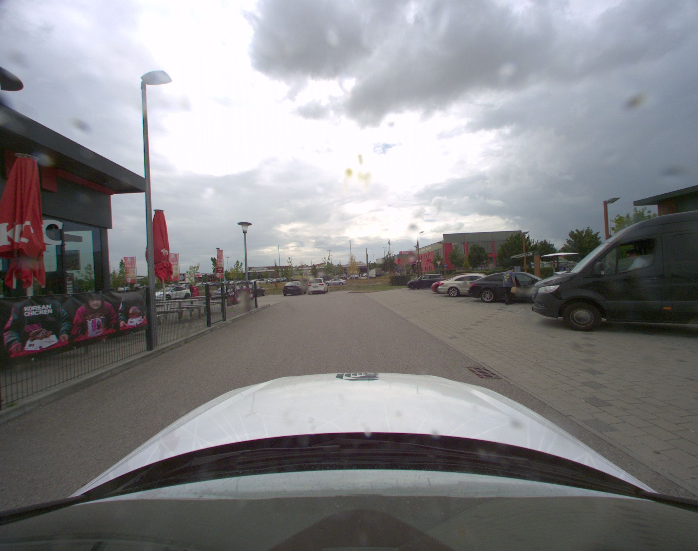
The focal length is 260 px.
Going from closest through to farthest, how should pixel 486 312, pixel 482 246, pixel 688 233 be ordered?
pixel 688 233
pixel 486 312
pixel 482 246

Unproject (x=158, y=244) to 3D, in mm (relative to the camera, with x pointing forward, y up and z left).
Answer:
(9845, 1107, 7375)

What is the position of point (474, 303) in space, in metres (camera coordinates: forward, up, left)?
(12.59, -1.38, -5.81)

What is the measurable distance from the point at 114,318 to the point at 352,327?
5.25 meters

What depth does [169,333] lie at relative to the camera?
7.03 m

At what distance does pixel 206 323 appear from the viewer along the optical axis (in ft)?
27.8

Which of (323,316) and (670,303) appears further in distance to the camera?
(323,316)

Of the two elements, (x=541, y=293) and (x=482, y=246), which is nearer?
(x=541, y=293)

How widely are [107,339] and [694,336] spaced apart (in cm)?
1110

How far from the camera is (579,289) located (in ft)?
20.7

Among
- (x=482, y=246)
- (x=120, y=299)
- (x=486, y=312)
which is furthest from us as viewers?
(x=482, y=246)

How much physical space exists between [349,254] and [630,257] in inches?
2343

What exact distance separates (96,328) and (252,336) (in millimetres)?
3087

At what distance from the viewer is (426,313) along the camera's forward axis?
395 inches

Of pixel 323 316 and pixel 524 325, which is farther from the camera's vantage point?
pixel 323 316

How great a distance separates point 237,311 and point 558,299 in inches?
457

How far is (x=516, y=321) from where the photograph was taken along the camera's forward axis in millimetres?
7734

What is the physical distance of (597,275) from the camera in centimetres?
614

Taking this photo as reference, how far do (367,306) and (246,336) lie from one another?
7105 millimetres

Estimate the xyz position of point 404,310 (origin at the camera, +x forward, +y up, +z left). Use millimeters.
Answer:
(11300, -1561, -2180)

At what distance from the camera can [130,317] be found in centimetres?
477

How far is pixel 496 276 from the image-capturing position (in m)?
12.6

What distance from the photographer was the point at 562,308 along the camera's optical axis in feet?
22.1
